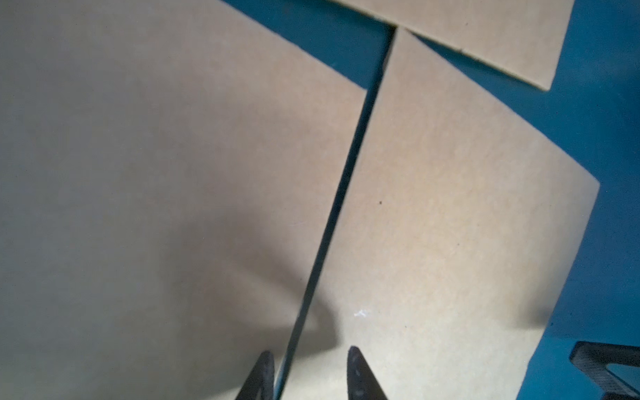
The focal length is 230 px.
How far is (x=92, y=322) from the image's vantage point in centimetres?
6.7

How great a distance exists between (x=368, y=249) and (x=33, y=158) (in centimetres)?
10.8

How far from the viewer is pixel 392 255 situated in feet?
0.339

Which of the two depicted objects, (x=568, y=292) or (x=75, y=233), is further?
(x=568, y=292)

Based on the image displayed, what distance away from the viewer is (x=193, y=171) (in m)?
0.073

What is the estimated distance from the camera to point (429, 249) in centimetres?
11.1

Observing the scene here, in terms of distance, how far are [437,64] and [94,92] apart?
4.62 inches

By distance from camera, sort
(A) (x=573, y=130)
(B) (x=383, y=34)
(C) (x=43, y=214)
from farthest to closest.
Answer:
(A) (x=573, y=130), (B) (x=383, y=34), (C) (x=43, y=214)

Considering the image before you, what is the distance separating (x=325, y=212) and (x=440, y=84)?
7.0 cm

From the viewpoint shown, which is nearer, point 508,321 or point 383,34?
point 383,34

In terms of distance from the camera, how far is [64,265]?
0.208ft

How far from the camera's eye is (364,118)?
0.092 meters

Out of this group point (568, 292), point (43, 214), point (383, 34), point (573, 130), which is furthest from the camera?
point (568, 292)

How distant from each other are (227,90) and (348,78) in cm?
4.3

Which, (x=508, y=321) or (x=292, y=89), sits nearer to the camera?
(x=292, y=89)

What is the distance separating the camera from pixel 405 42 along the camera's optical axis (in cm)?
9.5

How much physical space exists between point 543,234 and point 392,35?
0.136 metres

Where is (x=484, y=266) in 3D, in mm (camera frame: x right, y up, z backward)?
(87, -33, -125)

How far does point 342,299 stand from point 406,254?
35 mm

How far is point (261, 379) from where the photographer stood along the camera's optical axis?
7.0 centimetres

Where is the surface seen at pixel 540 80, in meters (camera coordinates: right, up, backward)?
(0.107, 0.054, -0.124)

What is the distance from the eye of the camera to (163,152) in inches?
2.77

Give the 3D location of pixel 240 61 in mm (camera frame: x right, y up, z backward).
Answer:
(-25, 40, -76)
